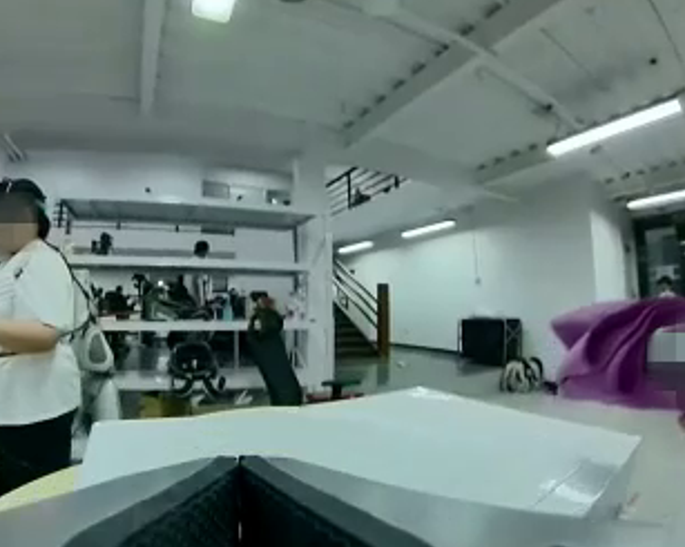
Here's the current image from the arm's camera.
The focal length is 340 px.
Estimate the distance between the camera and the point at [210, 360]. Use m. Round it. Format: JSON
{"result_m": 2.1}

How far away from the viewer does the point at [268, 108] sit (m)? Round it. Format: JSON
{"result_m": 2.8}

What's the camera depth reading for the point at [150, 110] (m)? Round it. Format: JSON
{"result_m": 2.2}

